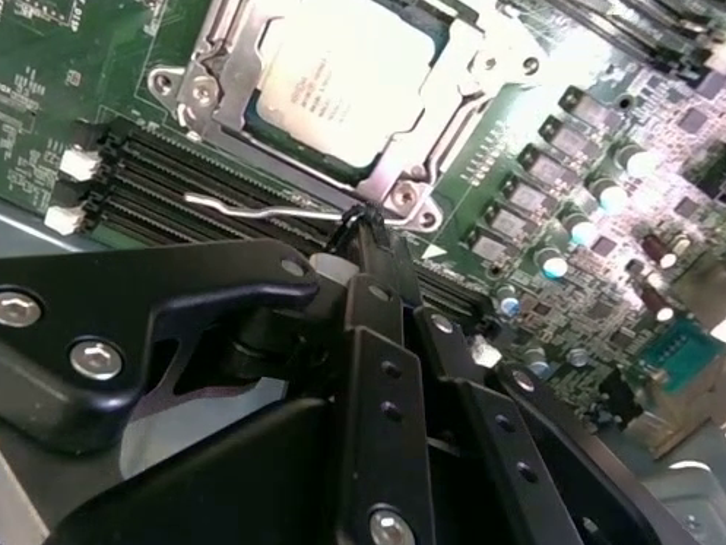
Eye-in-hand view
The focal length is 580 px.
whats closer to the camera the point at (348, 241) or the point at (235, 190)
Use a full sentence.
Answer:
Out of the point at (348, 241) and the point at (235, 190), closest to the camera is the point at (348, 241).
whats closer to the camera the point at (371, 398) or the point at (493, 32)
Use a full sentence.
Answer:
Out of the point at (371, 398) and the point at (493, 32), closest to the camera is the point at (371, 398).
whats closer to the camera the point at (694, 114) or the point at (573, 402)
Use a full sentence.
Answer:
Out of the point at (694, 114) and the point at (573, 402), closest to the camera is the point at (694, 114).
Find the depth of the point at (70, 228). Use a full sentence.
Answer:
The point at (70, 228) is at a depth of 18.0 centimeters.
